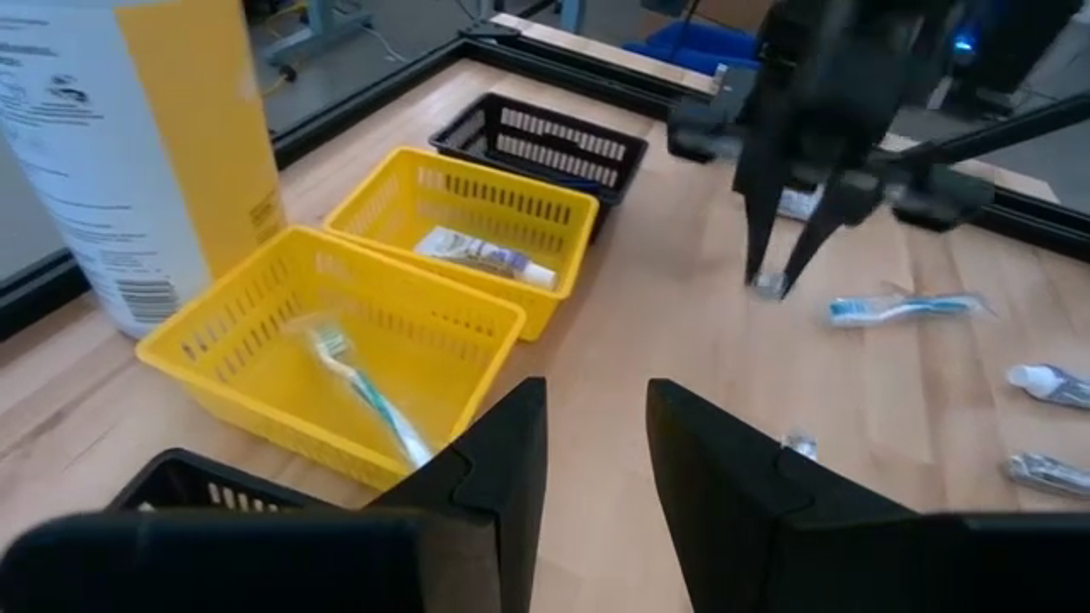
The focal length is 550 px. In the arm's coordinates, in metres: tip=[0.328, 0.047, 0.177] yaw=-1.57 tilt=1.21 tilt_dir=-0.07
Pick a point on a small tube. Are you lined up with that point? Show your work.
Small tube: pixel (448, 246)
Spot straight below the gripper: below the picture
Error right in the picture ≈ -0.058 m
Error up in the picture ≈ 0.258 m
Picture right, in the arm's axes = (cos(yaw), sin(yaw)) = (cos(-1.57), sin(-1.57)) = (0.001, -1.000)
Picture up, in the arm's axes = (-sin(yaw), cos(yaw)) = (1.000, 0.001)
Move = error right × picture right + error up × picture up = -0.058 × (0.001, -1.000) + 0.258 × (1.000, 0.001) = (0.258, 0.058) m
New position = tip + move = (0.328, 0.047) + (0.258, 0.058) = (0.586, 0.105) m
Length of the move = √(0.258² + 0.058²) = 0.264 m
Lined up (within 0.02 m)? 0.264 ≥ 0.02, so no
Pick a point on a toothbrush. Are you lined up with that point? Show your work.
Toothbrush: pixel (327, 338)
Spot straight below the gripper: below the picture
Error right in the picture ≈ -0.113 m
Error up in the picture ≈ 0.158 m
Picture right, in the arm's axes = (cos(yaw), sin(yaw)) = (cos(-1.57), sin(-1.57)) = (0.001, -1.000)
Picture up, in the arm's axes = (-sin(yaw), cos(yaw)) = (1.000, 0.001)
Move = error right × picture right + error up × picture up = -0.113 × (0.001, -1.000) + 0.158 × (1.000, 0.001) = (0.158, 0.113) m
New position = tip + move = (0.328, 0.047) + (0.158, 0.113) = (0.486, 0.160) m
Length of the move = √(0.158² + 0.113²) = 0.194 m
Lined up (within 0.02 m)? 0.194 ≥ 0.02, so no
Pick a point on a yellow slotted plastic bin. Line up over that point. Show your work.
Yellow slotted plastic bin: pixel (433, 332)
Spot straight below the gripper: below the picture
Error right in the picture ≈ -0.055 m
Error up in the picture ≈ 0.173 m
Picture right, in the arm's axes = (cos(yaw), sin(yaw)) = (cos(-1.57), sin(-1.57)) = (0.001, -1.000)
Picture up, in the arm's axes = (-sin(yaw), cos(yaw)) = (1.000, 0.001)
Move = error right × picture right + error up × picture up = -0.055 × (0.001, -1.000) + 0.173 × (1.000, 0.001) = (0.173, 0.055) m
New position = tip + move = (0.328, 0.047) + (0.173, 0.055) = (0.501, 0.102) m
Length of the move = √(0.173² + 0.055²) = 0.182 m
Lined up before moving (within 0.02 m)? 0.182 ≥ 0.02, so no
